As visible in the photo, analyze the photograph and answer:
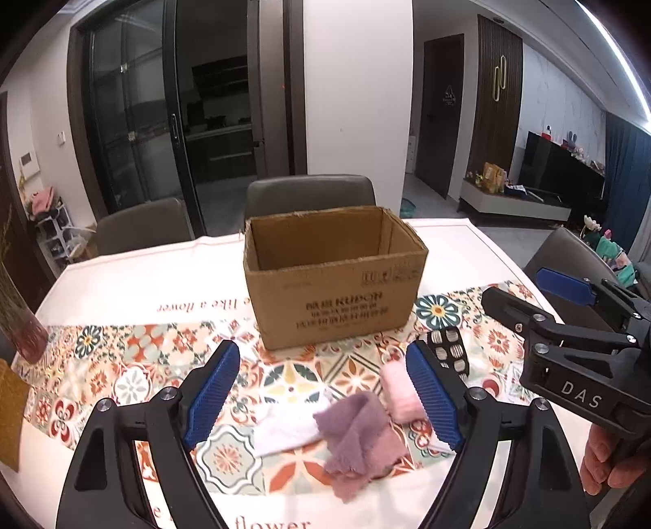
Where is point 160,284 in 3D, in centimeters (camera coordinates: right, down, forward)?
(-37.6, 1.8, 49.2)

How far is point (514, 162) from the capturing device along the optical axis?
2.048 meters

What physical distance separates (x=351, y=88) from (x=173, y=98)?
3.305ft

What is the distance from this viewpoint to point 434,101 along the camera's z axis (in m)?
2.437

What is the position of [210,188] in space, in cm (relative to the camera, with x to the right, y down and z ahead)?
(-151.8, -118.9, 298.7)

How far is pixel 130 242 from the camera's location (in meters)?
0.610

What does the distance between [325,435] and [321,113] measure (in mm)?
1360

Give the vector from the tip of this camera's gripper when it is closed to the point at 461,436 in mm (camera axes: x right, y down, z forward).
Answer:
(43, 15, -74)

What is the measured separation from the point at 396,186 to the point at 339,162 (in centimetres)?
39.7

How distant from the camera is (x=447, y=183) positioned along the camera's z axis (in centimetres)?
259.0

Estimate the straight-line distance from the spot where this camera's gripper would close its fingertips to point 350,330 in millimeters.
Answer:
248

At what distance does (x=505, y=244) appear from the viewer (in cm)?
196.4

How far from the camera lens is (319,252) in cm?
44.4

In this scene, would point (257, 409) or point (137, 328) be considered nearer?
point (257, 409)

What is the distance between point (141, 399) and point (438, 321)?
522 mm

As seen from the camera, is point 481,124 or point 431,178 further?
point 431,178

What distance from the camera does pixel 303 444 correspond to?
261 mm

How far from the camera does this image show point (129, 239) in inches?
23.92

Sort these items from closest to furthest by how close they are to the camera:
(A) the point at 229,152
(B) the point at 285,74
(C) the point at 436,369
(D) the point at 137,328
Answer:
1. (C) the point at 436,369
2. (D) the point at 137,328
3. (B) the point at 285,74
4. (A) the point at 229,152

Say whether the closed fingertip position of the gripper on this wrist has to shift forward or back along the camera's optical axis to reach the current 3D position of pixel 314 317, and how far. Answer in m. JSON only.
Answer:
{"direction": "forward", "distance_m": 0.202}

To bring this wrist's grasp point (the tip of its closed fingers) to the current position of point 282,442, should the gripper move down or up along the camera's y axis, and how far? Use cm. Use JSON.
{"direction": "down", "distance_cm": 17.1}

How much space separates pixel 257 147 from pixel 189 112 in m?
2.347

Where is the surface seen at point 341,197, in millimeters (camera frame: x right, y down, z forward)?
(54, -226, 684)

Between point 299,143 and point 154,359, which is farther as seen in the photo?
point 299,143

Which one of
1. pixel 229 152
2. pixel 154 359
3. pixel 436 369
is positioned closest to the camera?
pixel 436 369

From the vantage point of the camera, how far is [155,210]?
1.976 feet

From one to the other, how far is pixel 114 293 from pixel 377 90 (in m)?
1.449
